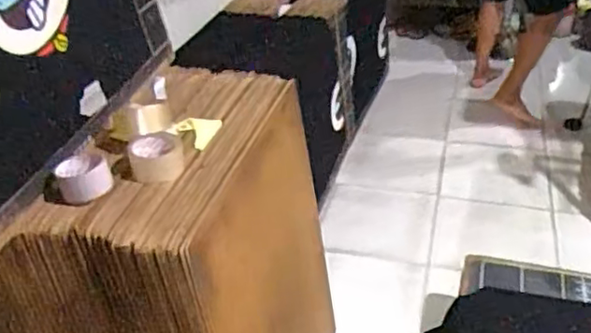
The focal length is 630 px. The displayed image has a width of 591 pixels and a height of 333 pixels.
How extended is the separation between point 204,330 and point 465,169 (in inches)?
68.40

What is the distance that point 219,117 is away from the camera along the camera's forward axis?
4.214ft

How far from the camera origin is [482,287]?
1656 millimetres

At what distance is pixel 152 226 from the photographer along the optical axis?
968mm

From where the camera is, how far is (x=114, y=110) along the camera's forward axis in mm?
1202

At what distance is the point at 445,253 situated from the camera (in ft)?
6.938

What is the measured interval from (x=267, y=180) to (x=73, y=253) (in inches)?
13.82

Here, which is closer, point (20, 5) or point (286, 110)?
point (20, 5)

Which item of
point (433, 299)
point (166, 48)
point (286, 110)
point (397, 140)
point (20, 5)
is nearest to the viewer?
point (20, 5)

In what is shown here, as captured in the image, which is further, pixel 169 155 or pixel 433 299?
pixel 433 299

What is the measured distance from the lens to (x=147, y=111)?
1194mm

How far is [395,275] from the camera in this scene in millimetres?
1971

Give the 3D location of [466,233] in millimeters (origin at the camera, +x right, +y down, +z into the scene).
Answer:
(589, 231, 2172)

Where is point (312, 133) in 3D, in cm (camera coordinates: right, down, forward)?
(6.5, -12.5, 236.6)

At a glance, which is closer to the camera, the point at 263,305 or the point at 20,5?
the point at 20,5

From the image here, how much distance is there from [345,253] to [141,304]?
1134 millimetres

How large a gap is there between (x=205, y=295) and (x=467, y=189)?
1623 mm

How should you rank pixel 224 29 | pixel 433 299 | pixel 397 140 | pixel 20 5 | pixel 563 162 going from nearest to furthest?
pixel 20 5, pixel 433 299, pixel 224 29, pixel 563 162, pixel 397 140

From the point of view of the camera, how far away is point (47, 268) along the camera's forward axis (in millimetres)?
1031

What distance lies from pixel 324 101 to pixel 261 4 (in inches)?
19.49

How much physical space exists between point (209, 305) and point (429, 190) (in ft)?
5.086

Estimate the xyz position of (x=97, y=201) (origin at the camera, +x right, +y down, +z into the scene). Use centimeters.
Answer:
(-32.6, 5.8, 103.8)

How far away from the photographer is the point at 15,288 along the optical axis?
1.070 meters
